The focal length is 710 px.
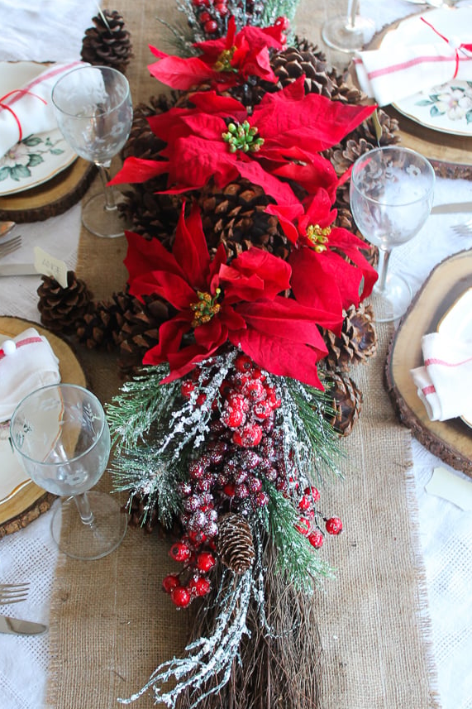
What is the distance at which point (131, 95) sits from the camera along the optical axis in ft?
3.75

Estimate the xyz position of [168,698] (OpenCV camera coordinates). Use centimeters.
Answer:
(-5, 26, 54)

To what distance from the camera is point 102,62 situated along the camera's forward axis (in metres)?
1.14

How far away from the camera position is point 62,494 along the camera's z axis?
63 cm

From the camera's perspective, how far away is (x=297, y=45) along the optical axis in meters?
1.09

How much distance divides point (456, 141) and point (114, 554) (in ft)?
2.39

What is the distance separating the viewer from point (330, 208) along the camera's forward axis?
76 centimetres

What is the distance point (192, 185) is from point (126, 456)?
31 centimetres

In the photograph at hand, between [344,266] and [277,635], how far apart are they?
36cm

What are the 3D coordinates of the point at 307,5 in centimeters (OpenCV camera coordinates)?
(13, -63, 129)

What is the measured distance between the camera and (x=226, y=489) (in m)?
0.66

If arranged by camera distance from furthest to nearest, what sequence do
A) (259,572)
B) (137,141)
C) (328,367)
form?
1. (137,141)
2. (328,367)
3. (259,572)

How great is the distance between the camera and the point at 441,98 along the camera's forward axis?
1.05 meters

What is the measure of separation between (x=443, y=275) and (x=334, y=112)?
0.24 metres

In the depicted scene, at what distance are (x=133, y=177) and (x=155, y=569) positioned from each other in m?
0.44

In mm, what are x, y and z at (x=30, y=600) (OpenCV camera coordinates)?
(-200, 239, 689)

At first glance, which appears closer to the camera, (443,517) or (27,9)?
(443,517)

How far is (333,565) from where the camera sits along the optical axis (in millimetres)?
708

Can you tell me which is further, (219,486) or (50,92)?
(50,92)

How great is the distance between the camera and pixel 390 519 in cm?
74

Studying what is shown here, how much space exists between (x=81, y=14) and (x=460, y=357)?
3.14ft

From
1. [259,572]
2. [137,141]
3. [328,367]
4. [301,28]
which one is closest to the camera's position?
[259,572]

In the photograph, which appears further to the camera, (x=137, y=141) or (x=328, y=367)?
(x=137, y=141)
